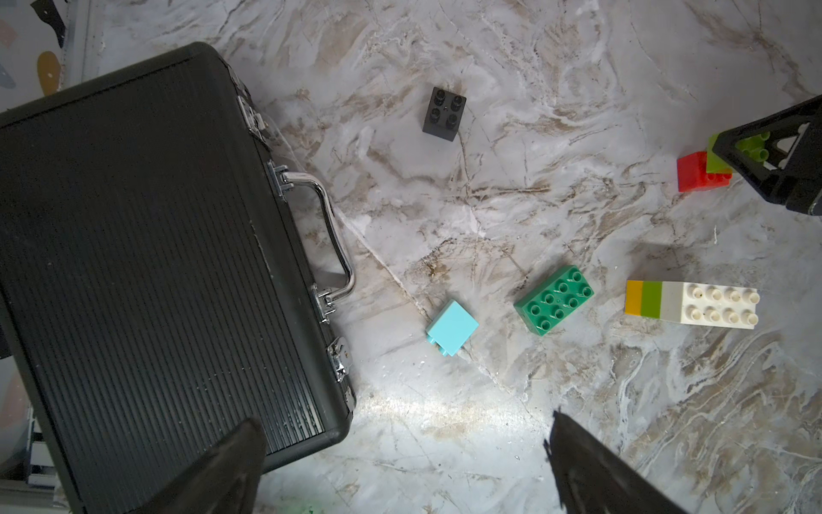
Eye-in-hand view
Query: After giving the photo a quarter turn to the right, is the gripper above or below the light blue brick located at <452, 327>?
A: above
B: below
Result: A
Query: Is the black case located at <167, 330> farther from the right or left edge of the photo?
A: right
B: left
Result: A
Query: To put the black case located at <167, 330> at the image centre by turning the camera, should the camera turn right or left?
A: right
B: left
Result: B
